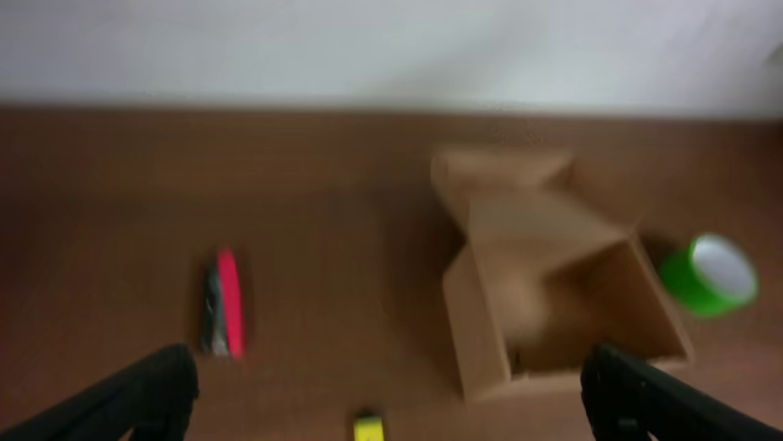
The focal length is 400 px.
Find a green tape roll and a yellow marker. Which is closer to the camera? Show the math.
Green tape roll: at (707, 273), depth ≈ 53.3 cm
Yellow marker: at (373, 423), depth ≈ 36.0 cm
Compare the depths: 36.0 < 53.3
Closer: yellow marker
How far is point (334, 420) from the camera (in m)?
0.365
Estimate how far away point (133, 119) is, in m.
0.506
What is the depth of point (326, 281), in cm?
43.8
